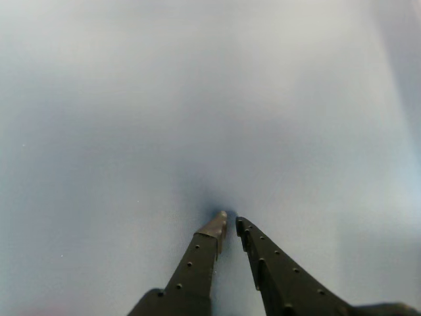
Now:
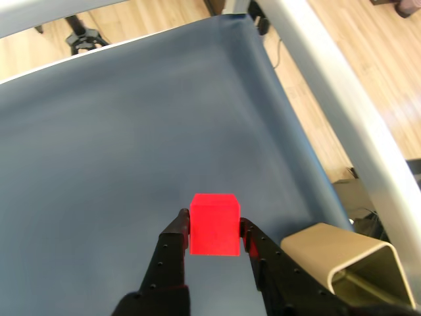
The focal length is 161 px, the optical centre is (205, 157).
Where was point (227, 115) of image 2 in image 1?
out of view
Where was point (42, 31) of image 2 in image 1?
out of view
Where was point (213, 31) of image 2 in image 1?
out of view
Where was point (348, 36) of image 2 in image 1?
out of view
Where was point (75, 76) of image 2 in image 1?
out of view
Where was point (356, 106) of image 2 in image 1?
out of view
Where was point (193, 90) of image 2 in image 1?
out of view
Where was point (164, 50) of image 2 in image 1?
out of view
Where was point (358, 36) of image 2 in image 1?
out of view
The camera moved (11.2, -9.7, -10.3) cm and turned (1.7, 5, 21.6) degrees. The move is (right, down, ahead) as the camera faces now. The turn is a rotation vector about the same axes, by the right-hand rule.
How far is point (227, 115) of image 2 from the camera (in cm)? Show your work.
Match in image 1: out of view, so can't triangulate
Depth by eye ~ 20.4 cm
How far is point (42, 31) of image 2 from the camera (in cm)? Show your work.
Match in image 1: out of view, so can't triangulate
Depth by eye ~ 80.7 cm
